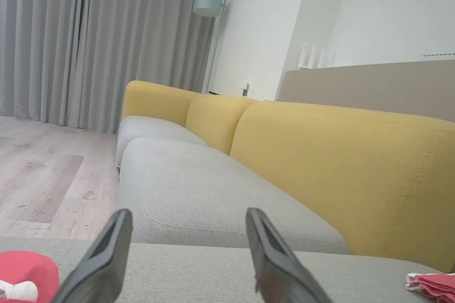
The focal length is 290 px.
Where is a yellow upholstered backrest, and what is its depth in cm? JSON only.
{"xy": [391, 171], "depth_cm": 71.4}
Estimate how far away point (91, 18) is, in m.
3.002
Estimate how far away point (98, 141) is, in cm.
282.1
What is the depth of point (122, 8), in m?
3.028
